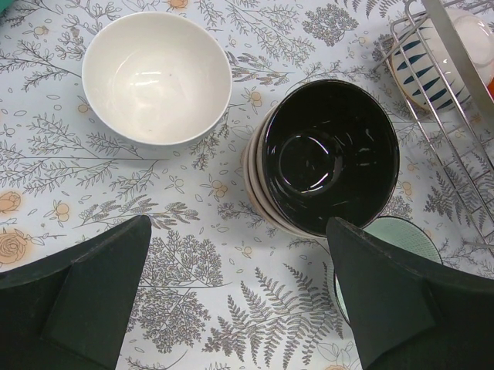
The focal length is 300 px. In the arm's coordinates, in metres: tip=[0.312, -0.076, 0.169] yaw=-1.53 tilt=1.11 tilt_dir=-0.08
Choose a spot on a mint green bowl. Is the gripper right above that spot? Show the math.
Mint green bowl: pixel (400, 233)
Going straight down, the gripper lands at: (203, 239)
Gap right in the picture ≈ 0.178 m
Gap up in the picture ≈ 0.007 m
Picture right, in the arm's axes = (cos(yaw), sin(yaw)) = (cos(-1.53), sin(-1.53)) = (0.041, -0.999)
Picture up, in the arm's axes = (-sin(yaw), cos(yaw)) = (0.999, 0.041)
Move = gap right * picture right + gap up * picture up = 0.178 * (0.041, -0.999) + 0.007 * (0.999, 0.041) = (0.014, -0.178) m
Target = tip + move = (0.312, -0.076) + (0.014, -0.178) = (0.326, -0.254) m
Length of the move = sqrt(0.014^2 + (-0.178)^2) = 0.179 m
Lined up (within 0.02 m)? 0.179 >= 0.02, so no
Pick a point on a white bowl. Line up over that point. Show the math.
White bowl: pixel (157, 73)
Going straight down, the gripper lands at: (203, 239)
Gap right in the picture ≈ -0.053 m
Gap up in the picture ≈ 0.152 m
Picture right, in the arm's axes = (cos(yaw), sin(yaw)) = (cos(-1.53), sin(-1.53)) = (0.041, -0.999)
Picture up, in the arm's axes = (-sin(yaw), cos(yaw)) = (0.999, 0.041)
Move = gap right * picture right + gap up * picture up = -0.053 * (0.041, -0.999) + 0.152 * (0.999, 0.041) = (0.150, 0.059) m
Target = tip + move = (0.312, -0.076) + (0.150, 0.059) = (0.462, -0.017) m
Length of the move = sqrt(0.150^2 + 0.059^2) = 0.161 m
Lined up before moving (within 0.02 m)? 0.161 >= 0.02, so no
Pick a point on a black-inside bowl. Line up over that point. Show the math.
Black-inside bowl: pixel (332, 150)
Going straight down, the gripper lands at: (203, 239)
Gap right in the picture ≈ 0.099 m
Gap up in the picture ≈ 0.073 m
Picture right, in the arm's axes = (cos(yaw), sin(yaw)) = (cos(-1.53), sin(-1.53)) = (0.041, -0.999)
Picture up, in the arm's axes = (-sin(yaw), cos(yaw)) = (0.999, 0.041)
Move = gap right * picture right + gap up * picture up = 0.099 * (0.041, -0.999) + 0.073 * (0.999, 0.041) = (0.077, -0.096) m
Target = tip + move = (0.312, -0.076) + (0.077, -0.096) = (0.389, -0.172) m
Length of the move = sqrt(0.077^2 + (-0.096)^2) = 0.123 m
Lined up before moving (within 0.02 m)? 0.123 >= 0.02, so no
